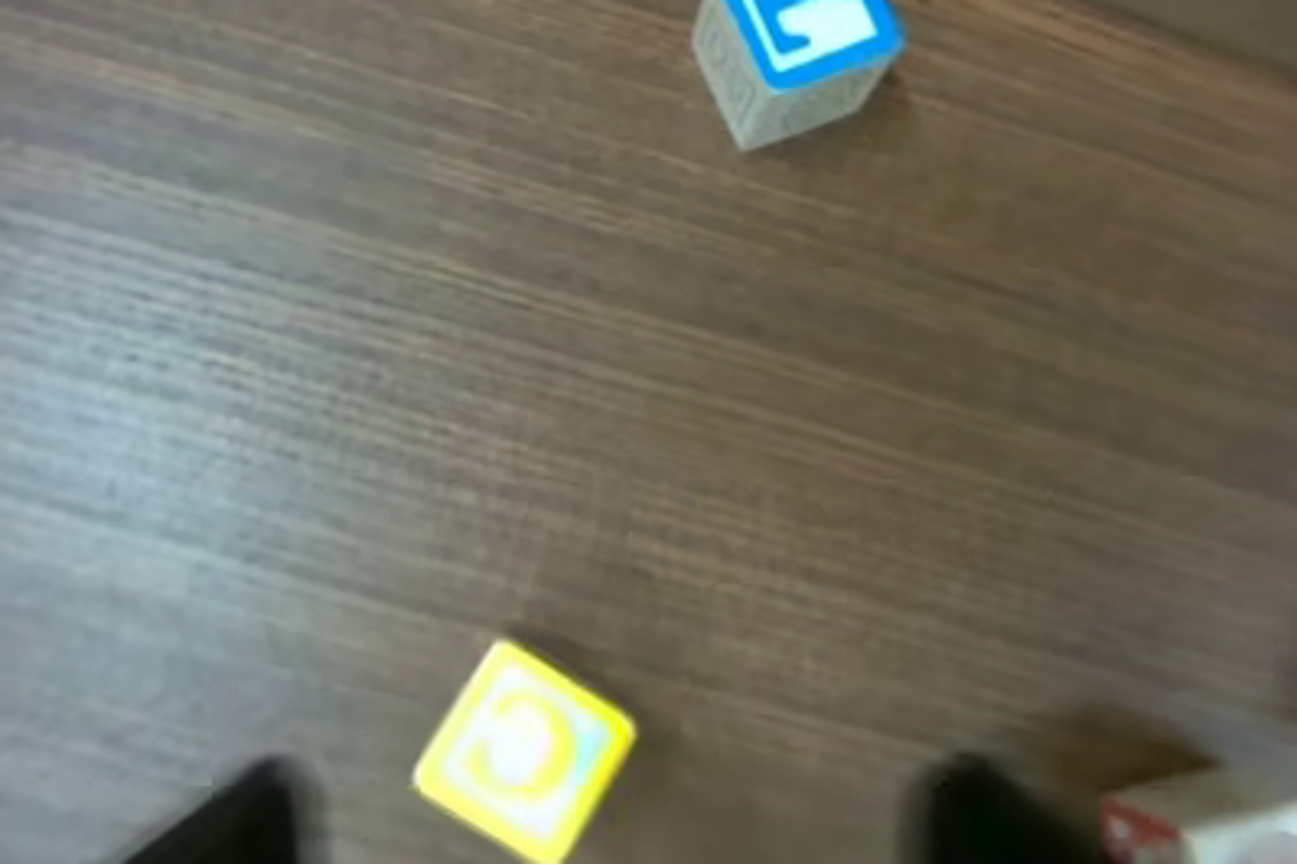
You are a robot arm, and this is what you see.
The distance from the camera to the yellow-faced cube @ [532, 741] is 18.6 centimetres.
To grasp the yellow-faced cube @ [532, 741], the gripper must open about 3.0 centimetres.
